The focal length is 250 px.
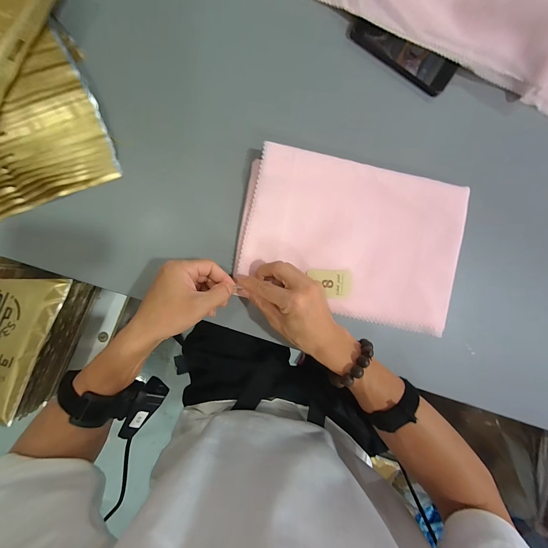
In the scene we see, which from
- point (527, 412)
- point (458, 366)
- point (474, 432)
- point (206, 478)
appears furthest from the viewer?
point (474, 432)

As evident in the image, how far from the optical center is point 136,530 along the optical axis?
0.198 meters

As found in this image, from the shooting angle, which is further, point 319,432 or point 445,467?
point 319,432

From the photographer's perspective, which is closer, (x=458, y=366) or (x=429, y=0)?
(x=429, y=0)

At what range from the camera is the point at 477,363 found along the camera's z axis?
2.051 ft

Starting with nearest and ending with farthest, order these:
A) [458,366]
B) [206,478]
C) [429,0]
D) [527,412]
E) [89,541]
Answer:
[89,541], [206,478], [429,0], [527,412], [458,366]

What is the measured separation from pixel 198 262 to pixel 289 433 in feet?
0.861

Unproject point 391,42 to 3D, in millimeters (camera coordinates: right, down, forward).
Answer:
(173, -341, 363)

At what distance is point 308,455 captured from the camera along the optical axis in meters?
0.306

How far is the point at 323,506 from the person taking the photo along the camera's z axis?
0.815 feet

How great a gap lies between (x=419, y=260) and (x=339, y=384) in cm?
20.8

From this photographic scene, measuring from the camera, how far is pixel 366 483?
326 millimetres

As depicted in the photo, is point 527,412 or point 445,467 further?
point 527,412

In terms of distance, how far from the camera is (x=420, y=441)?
0.909ft

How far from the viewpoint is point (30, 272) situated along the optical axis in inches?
14.46

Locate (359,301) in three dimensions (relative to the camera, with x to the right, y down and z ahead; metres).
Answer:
(0.124, 0.040, 0.356)

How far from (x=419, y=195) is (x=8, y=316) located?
0.844m

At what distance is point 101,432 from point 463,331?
0.789 m

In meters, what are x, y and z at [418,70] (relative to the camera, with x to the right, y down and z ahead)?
(0.215, -0.304, 0.367)

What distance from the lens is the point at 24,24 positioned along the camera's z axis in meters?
0.295

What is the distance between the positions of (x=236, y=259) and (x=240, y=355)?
0.175 metres

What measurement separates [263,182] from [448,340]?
2.271 ft

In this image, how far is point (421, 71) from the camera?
36.8cm
